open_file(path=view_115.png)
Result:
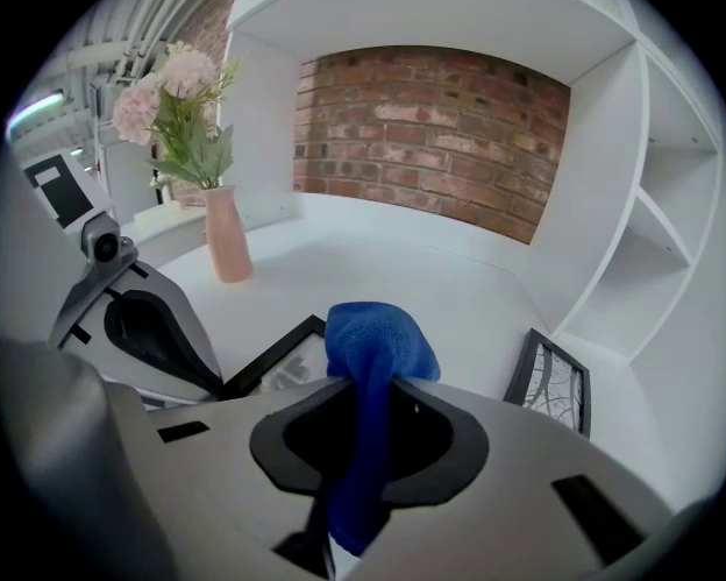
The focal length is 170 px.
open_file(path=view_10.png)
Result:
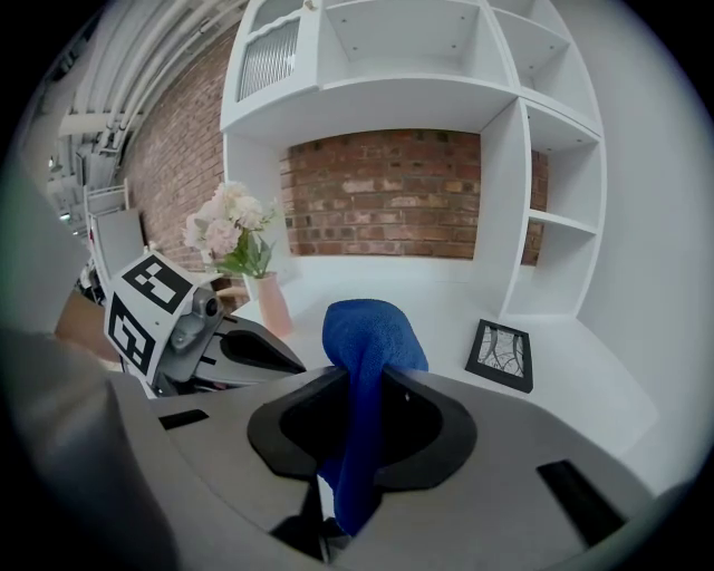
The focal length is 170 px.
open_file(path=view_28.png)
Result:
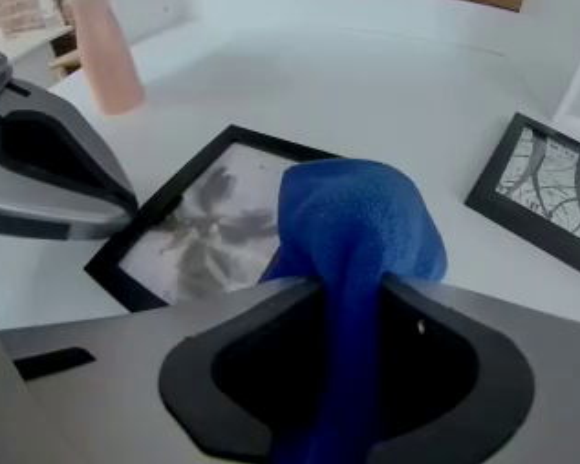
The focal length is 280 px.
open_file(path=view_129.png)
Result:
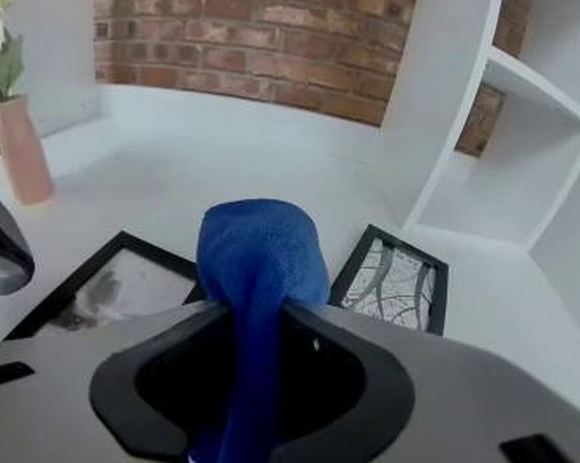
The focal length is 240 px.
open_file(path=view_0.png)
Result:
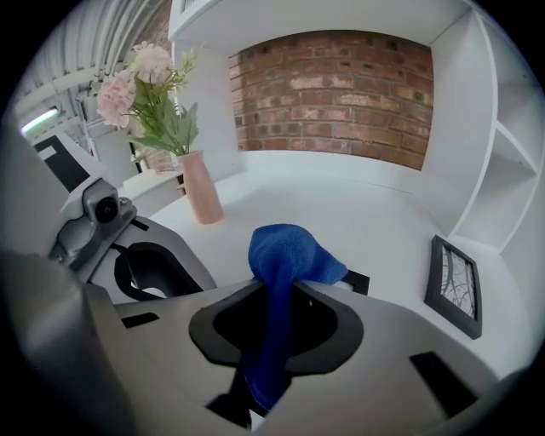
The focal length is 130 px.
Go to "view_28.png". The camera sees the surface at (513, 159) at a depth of 180 mm.
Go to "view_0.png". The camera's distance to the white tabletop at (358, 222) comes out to 217 mm.
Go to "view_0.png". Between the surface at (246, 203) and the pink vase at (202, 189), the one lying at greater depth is the surface at (246, 203).
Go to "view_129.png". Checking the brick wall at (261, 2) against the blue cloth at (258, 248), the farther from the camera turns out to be the brick wall.
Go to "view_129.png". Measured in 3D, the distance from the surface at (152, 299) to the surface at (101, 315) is 41 mm.
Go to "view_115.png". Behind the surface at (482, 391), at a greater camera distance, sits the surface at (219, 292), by 79 mm.
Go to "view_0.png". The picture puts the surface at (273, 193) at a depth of 327 mm.
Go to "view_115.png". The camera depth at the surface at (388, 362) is 96 mm.
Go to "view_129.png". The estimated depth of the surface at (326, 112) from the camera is 521 mm.
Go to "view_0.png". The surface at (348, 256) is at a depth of 159 mm.
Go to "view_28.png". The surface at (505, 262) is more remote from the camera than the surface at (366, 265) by 45 mm.
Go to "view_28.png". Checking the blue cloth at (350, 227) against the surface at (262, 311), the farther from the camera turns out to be the blue cloth at (350, 227).
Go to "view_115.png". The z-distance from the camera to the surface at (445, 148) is 353 mm.
